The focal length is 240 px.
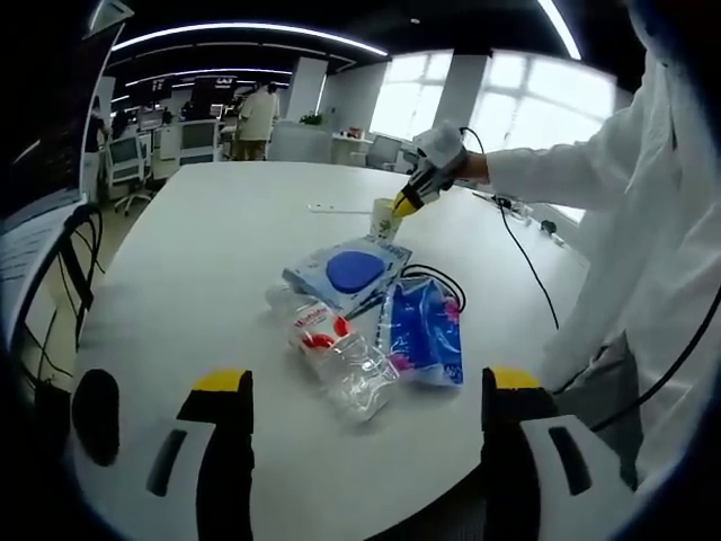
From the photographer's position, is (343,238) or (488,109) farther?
(488,109)

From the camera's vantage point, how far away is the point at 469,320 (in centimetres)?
35.3

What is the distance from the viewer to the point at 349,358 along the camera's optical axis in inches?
7.76

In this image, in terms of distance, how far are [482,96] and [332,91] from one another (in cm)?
475.5

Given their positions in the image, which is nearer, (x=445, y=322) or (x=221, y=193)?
(x=445, y=322)

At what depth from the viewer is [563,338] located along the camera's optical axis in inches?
14.35

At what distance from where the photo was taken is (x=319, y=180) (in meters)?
0.791

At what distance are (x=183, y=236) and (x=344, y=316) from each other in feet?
1.145

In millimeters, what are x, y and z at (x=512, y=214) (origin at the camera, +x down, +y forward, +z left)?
(-361, 1367, -969)

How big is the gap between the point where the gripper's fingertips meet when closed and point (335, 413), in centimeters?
11.2

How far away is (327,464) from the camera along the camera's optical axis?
147 mm

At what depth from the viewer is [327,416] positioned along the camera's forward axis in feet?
0.613

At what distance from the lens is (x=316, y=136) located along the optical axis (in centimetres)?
152.9

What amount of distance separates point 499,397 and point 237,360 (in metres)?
0.234

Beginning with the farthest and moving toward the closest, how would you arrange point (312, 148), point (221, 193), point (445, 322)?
point (312, 148) > point (221, 193) > point (445, 322)

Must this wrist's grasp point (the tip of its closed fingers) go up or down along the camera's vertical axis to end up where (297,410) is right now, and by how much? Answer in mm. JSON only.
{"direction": "down", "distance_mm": 81}

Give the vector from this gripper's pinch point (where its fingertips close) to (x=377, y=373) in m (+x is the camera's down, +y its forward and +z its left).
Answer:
(0.043, 0.073, -0.011)

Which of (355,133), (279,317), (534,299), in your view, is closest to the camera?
(279,317)

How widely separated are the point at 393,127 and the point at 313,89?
257.1cm

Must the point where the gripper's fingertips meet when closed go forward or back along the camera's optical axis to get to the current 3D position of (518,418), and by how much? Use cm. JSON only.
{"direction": "back", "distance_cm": 6.3}

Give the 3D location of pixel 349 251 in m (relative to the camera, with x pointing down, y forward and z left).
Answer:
(-0.028, 0.404, 0.032)

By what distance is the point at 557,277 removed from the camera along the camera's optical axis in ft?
2.120

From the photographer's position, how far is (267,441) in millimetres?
150

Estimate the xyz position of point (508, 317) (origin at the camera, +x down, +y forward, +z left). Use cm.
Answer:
(9.2, 38.5, -26.3)

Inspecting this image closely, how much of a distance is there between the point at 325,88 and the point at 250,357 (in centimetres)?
734.6

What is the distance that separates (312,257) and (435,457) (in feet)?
1.038

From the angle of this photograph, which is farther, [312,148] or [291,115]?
[291,115]
